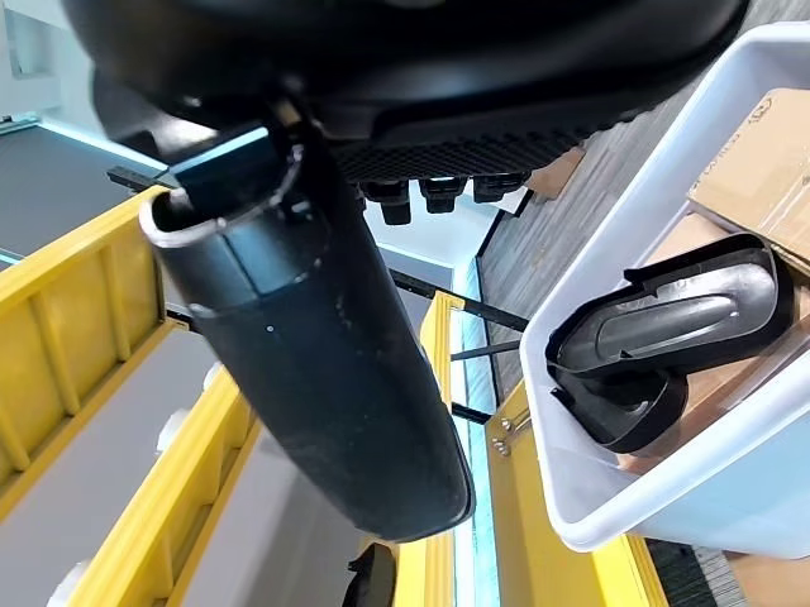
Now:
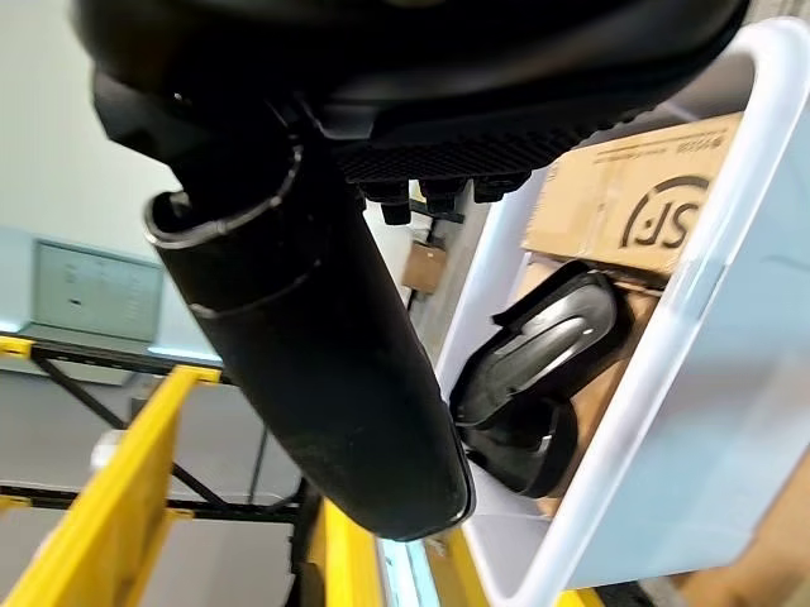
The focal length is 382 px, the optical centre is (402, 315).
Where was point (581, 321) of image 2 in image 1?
[730, 303]
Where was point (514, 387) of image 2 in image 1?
[627, 350]
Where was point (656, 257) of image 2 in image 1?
out of view
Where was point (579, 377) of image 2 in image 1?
[705, 360]
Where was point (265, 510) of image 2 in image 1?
hidden
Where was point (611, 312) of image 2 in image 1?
[771, 304]
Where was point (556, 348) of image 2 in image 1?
[690, 322]
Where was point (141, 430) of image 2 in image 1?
hidden
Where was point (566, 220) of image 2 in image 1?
[755, 180]
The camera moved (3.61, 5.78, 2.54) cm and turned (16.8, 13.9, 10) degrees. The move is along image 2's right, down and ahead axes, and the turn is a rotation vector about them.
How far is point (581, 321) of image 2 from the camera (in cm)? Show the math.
Match in image 1: (730, 303)
Lens distortion: small
With the camera's turn undone = (730, 303) rotated by (-16.8, -13.9, -10) degrees = (601, 368)
Shift in y = 368 - 321 = 47 px
Pixels from centre = 368 - 315 = 53 px
Depth = (focal length * move down - pixels from centre * move ahead) / shift = (382 * 5.78 - 53 * 2.54) / 47 = (2207.96 - 134.62) / 47 = 2073.34 / 47 = 44.1 cm
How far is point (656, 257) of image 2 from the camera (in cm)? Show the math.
Match in image 1: out of view, so can't triangulate
Estimated depth ~ 36.6 cm
